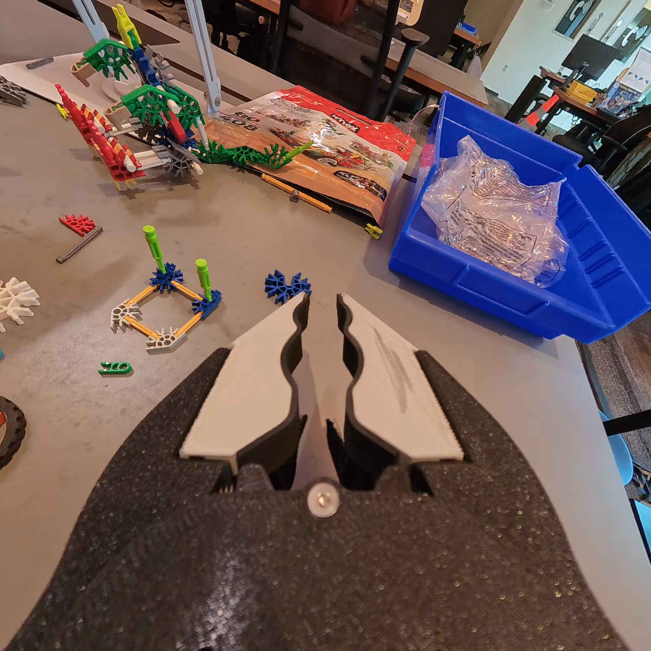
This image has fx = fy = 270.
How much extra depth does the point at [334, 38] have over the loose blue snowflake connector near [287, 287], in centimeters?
In this image, the point at [334, 38] is behind the loose blue snowflake connector near [287, 287] by roughly 84.8 centimeters.
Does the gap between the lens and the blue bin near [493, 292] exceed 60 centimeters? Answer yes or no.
No.
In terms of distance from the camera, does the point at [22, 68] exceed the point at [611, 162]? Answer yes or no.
No.
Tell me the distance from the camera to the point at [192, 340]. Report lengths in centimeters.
The point at [192, 340] has a depth from the camera of 17.8 centimeters.
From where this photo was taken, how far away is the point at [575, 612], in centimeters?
The scene depth at the point at [575, 612] is 4.2 centimeters.
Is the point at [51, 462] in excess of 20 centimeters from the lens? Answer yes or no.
No.
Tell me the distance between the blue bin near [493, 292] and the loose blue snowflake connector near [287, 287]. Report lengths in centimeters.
The straight-line distance between the blue bin near [493, 292] and the loose blue snowflake connector near [287, 287] is 18.2 centimeters.
